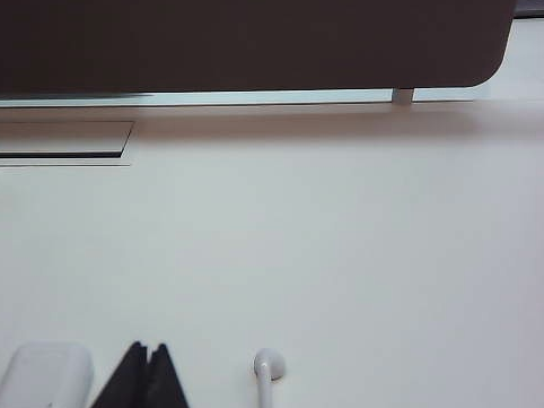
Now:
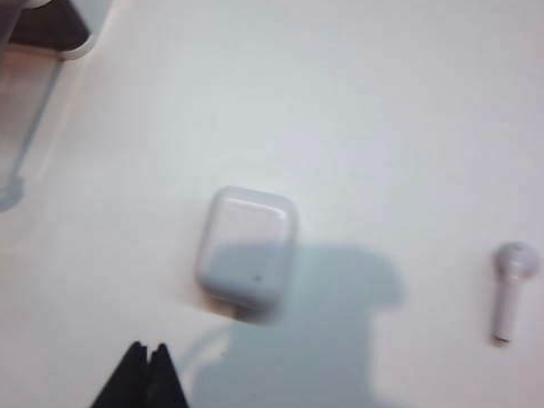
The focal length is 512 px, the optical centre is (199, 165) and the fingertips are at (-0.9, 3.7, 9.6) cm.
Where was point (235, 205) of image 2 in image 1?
[31, 352]
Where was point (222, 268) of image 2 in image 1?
[15, 403]
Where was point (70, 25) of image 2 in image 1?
out of view
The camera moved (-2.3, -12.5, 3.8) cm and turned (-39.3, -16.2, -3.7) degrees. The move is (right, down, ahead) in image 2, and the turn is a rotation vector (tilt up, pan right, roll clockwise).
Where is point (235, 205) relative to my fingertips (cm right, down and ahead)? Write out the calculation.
Same point in image 1: (31, 352)
Lens distortion: small
With the camera's turn undone = (31, 352) rotated by (39.3, 16.2, 3.7) degrees = (187, -22)
Disparity in y = -22 - 205 = -227 px
Pixels from centre = -22 - 165 = -187 px
Depth = (focal length * move down - pixels from centre * move ahead) / disparity = (512 * (-12.5) - (-187) * 3.8) / (-227) = (-6400 - (-710.6)) / (-227) = -5689.4 / (-227) = 25.1 cm
Right of the camera = (x - centre x) * depth / focal length = (235 - 199) * 25.1 / 512 = 1.8 cm
Down from the camera = (y - centre y) * depth / focal length = (205 - 165) * 25.1 / 512 = 2.0 cm
Offset = (right, down, depth) - fingertips = (1.8, 2.0, 25.1) - (-0.9, 3.7, 9.6) = (2.7, -1.7, 15.5) cm
Between the fingers? no
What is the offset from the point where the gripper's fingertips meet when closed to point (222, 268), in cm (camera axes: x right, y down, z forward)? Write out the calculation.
Same point in image 1: (15, 403)
Lens distortion: small
With the camera's turn undone = (15, 403) rotated by (39.3, 16.2, 3.7) degrees = (176, 23)
Disparity in y = 23 - 268 = -245 px
Pixels from centre = 23 - 165 = -142 px
Depth = (focal length * move down - pixels from centre * move ahead) / disparity = (512 * (-12.5) - (-142) * 3.8) / (-245) = (-6400 - (-539.6)) / (-245) = -5860.4 / (-245) = 23.9 cm
Right of the camera = (x - centre x) * depth / focal length = (222 - 199) * 23.9 / 512 = 1.1 cm
Down from the camera = (y - centre y) * depth / focal length = (268 - 165) * 23.9 / 512 = 4.8 cm
Offset = (right, down, depth) - fingertips = (1.1, 4.8, 23.9) - (-0.9, 3.7, 9.6) = (2.0, 1.1, 14.3) cm
Between the fingers? no
